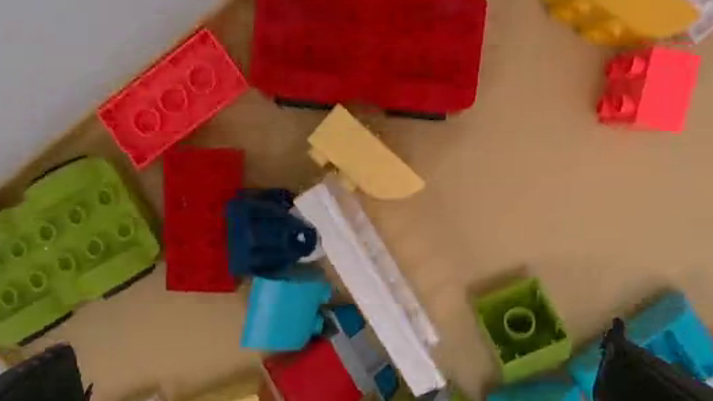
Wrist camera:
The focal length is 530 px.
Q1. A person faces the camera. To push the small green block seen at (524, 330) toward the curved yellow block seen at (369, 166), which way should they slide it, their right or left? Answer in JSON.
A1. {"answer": "right"}

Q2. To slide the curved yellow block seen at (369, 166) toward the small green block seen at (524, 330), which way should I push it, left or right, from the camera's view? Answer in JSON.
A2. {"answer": "right"}

